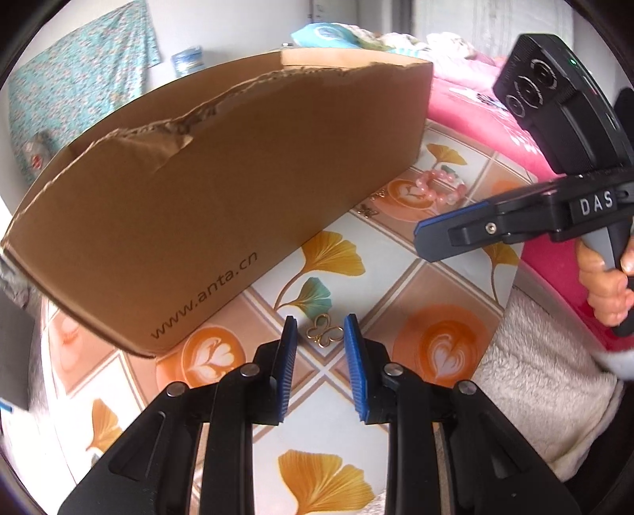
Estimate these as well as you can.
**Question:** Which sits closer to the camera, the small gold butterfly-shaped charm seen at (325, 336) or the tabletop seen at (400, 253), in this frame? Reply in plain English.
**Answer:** The small gold butterfly-shaped charm sits closer.

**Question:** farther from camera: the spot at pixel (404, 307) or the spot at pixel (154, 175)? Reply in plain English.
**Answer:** It would be the spot at pixel (404, 307).

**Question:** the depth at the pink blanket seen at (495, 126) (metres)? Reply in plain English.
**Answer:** 0.257 m, roughly.

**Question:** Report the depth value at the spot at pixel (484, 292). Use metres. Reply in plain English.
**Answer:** Roughly 0.134 m from the viewpoint.

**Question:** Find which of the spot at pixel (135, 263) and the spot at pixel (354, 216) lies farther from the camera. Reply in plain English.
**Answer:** Looks like the spot at pixel (354, 216).

